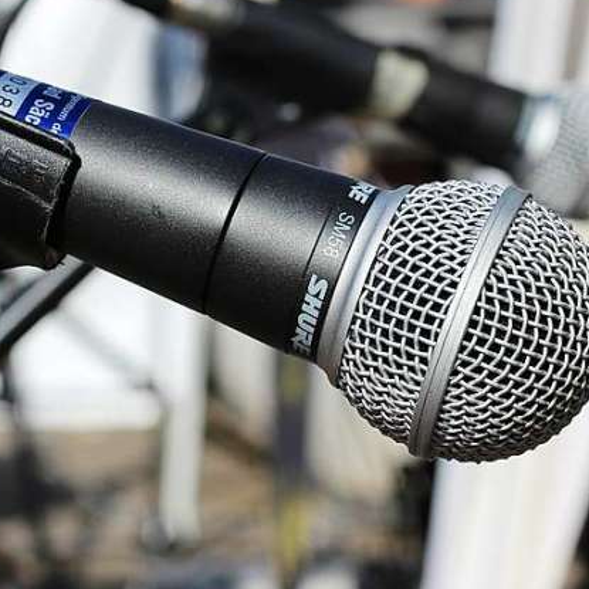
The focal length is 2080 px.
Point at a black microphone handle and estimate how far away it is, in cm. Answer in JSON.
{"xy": [118, 178], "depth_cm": 38.0}
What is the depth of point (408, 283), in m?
0.367
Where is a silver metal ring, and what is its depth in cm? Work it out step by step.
Pixel: (461, 317)
Opposite edges: (412, 453), (510, 185)
Apparent size = sqrt((510 - 412)^2 + (453 - 185)^2) = 285 px
Physical size: about 5.0 cm
Depth = focal length * physical size / apparent size = 2080 * 5.0 / 285 = 36.5 cm
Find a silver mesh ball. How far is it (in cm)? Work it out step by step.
Pixel: (501, 335)
Opposite edges: (391, 436), (557, 216)
Apparent size = sqrt((557 - 391)^2 + (436 - 216)^2) = 276 px
Physical size: about 4.9 cm
Depth = focal length * physical size / apparent size = 2080 * 4.9 / 276 = 36.9 cm
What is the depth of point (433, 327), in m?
0.365
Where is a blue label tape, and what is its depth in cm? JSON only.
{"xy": [34, 102], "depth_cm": 38.5}
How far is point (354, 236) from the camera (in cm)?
37.2
